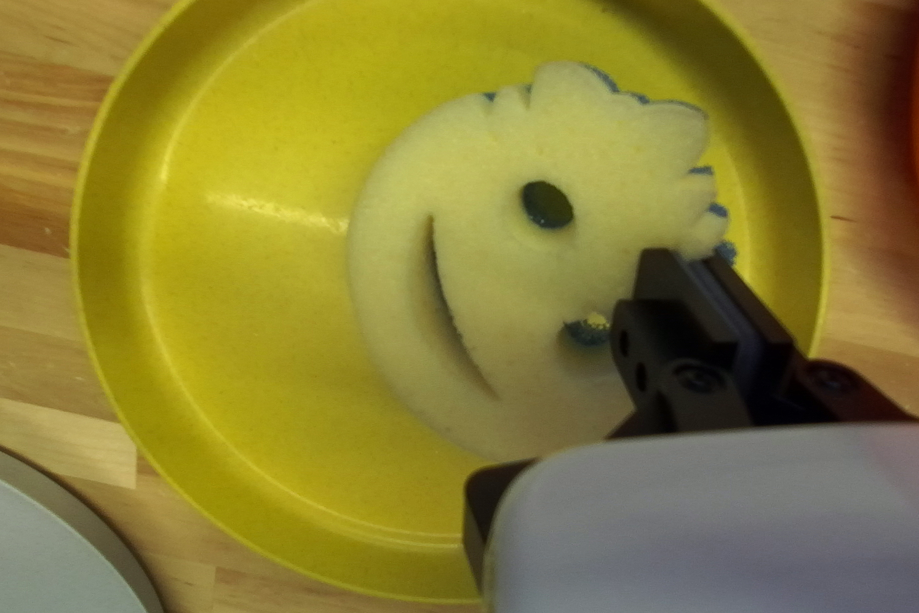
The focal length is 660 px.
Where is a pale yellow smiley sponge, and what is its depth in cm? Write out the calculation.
Location: (491, 252)
Edges: (428, 425), (613, 82)
Span in pixels = sqrt((613 - 428)^2 + (425 - 82)^2) = 390 px
Actual span ≈ 10.2 cm
Depth = focal length * actual span / span in pixels = 660 * 10.2 / 390 = 17.3 cm
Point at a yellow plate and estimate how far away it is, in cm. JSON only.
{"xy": [233, 316], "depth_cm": 24.8}
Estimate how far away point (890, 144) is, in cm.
21.0
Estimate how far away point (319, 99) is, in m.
0.21
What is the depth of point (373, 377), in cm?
25.5
